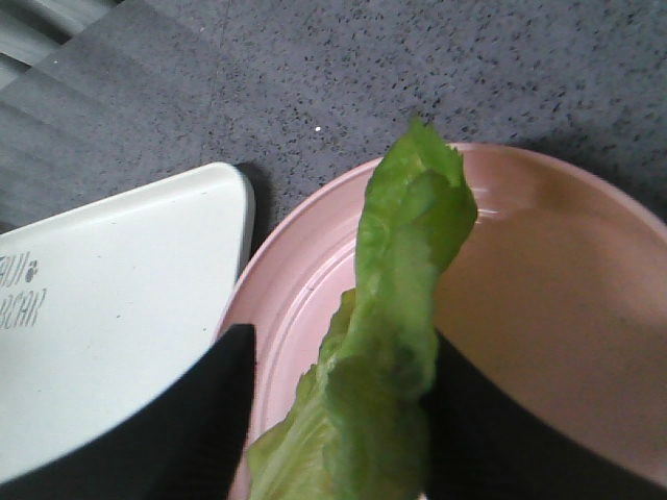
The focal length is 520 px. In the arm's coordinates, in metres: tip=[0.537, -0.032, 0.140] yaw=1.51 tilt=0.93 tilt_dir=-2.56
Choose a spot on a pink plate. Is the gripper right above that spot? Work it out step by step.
Pink plate: at (552, 296)
Spot straight below the gripper: (332, 362)
Offset right in the image ≈ 0.030 m
Offset up in the image ≈ 0.026 m
Image right, in the arm's axes = (cos(yaw), sin(yaw)) = (cos(1.51), sin(1.51)) = (0.061, 0.998)
Image up, in the arm's axes = (-sin(yaw), cos(yaw)) = (-0.998, 0.061)
Move = offset right × image right + offset up × image up = 0.030 × (0.061, 0.998) + 0.026 × (-0.998, 0.061) = (-0.024, 0.032) m
Goal = tip + move = (0.537, -0.032) + (-0.024, 0.032) = (0.513, 0.000) m
Distance to move = √((-0.024)² + 0.032²) = 0.040 m
Lined up (within 0.02 m)? 0.040 ≥ 0.02, so no
